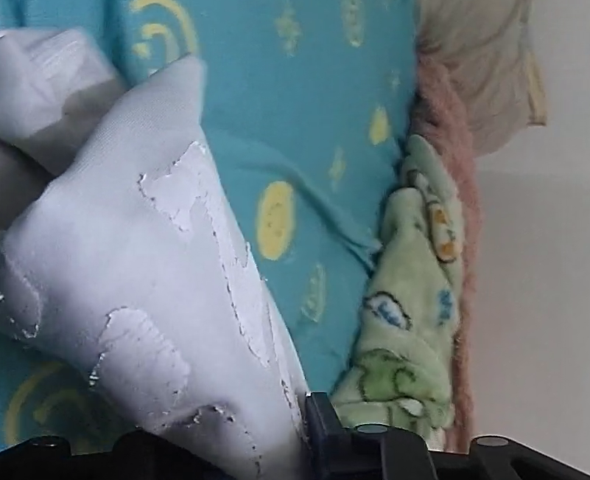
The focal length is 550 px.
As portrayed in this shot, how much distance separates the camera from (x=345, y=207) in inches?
26.02

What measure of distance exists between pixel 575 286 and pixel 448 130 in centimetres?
49.2

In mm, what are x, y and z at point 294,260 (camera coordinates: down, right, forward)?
(20, -1, 541)

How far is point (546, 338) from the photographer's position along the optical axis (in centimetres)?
105.7

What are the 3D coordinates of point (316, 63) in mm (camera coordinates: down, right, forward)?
(-175, 22, 526)

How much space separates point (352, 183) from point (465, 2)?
1.745 ft

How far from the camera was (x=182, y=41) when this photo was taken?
303 millimetres

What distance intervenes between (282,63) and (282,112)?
0.141 ft

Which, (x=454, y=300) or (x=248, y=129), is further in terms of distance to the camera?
(x=454, y=300)

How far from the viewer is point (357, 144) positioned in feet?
2.236

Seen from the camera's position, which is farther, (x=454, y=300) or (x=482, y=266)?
(x=482, y=266)

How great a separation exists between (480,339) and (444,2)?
2.220 ft

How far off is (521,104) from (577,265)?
1.295 ft

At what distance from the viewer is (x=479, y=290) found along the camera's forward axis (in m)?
1.182

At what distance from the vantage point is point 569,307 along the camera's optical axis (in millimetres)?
1094

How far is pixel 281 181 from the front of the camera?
0.461m

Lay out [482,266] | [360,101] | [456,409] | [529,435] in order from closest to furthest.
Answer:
1. [360,101]
2. [456,409]
3. [529,435]
4. [482,266]

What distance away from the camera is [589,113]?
1.246 metres

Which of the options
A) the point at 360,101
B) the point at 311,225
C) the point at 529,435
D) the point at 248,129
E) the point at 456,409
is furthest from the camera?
the point at 529,435

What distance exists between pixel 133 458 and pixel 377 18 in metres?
0.755

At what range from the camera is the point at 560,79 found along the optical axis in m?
1.207

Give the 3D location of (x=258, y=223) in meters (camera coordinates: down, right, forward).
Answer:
(-0.013, -0.028, 0.425)

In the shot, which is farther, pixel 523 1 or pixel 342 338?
pixel 523 1
